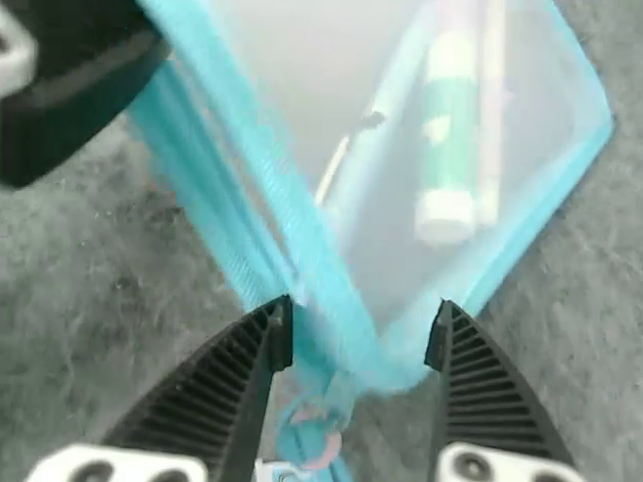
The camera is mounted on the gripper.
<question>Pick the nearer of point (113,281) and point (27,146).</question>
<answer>Point (27,146), by the look of it.</answer>
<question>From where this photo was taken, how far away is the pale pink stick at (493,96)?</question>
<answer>I'd say 23.2 cm.</answer>
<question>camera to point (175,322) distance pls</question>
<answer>The camera is 19.6 cm from point (175,322).</answer>
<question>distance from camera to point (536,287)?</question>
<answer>Looks like 22.0 cm.</answer>
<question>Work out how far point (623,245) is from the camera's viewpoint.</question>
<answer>Roughly 23.1 cm from the viewpoint.</answer>
